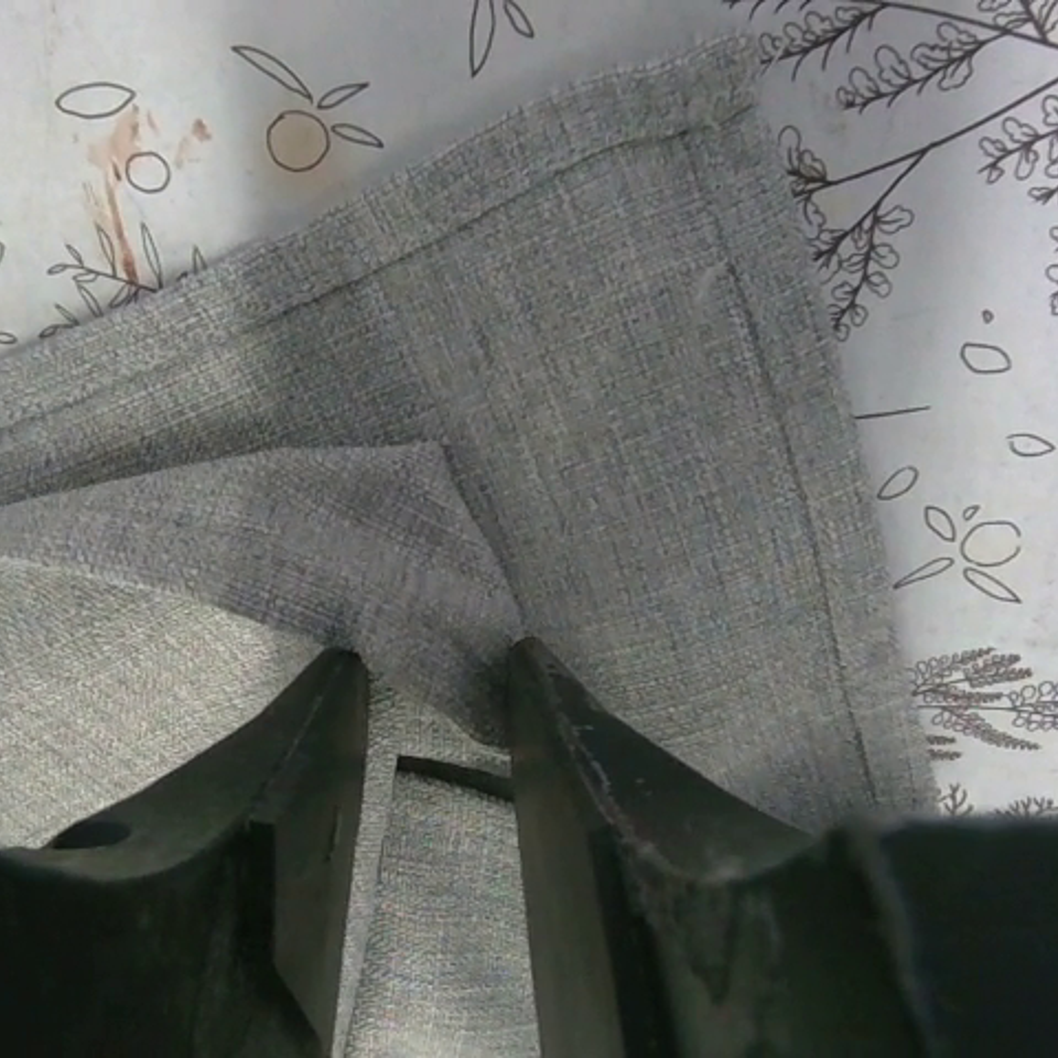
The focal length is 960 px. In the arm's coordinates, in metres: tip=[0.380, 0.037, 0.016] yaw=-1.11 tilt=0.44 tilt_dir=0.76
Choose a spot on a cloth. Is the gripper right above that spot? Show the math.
Cloth: pixel (468, 428)
Where the gripper would land: (436, 657)
Gap right in the picture ≈ 0.003 m
Gap up in the picture ≈ 0.034 m
Picture right, in the arm's axes = (cos(yaw), sin(yaw)) = (cos(-1.11), sin(-1.11)) = (0.445, -0.896)
Picture up, in the arm's axes = (-sin(yaw), cos(yaw)) = (0.896, 0.445)
Move = gap right * picture right + gap up * picture up = 0.003 * (0.445, -0.896) + 0.034 * (0.896, 0.445) = (0.032, 0.012) m
New position = tip + move = (0.380, 0.037) + (0.032, 0.012) = (0.412, 0.049) m
Distance to move = sqrt(0.032^2 + 0.012^2) = 0.034 m
Lined up (within 0.02 m)? 0.034 >= 0.02, so no
